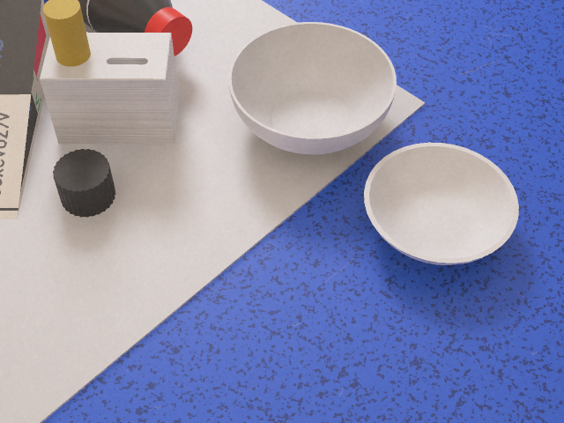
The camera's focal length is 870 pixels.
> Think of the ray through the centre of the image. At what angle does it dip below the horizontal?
approximately 52 degrees
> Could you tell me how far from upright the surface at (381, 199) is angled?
approximately 42 degrees
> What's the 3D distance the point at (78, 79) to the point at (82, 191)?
approximately 6.6 cm
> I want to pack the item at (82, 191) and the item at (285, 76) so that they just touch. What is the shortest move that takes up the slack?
approximately 8.2 cm
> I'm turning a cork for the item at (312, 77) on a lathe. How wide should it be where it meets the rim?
approximately 9.8 cm
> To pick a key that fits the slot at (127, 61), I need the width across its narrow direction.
approximately 0.6 cm
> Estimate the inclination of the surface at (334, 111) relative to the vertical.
approximately 90 degrees
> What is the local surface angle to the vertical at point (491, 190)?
approximately 38 degrees
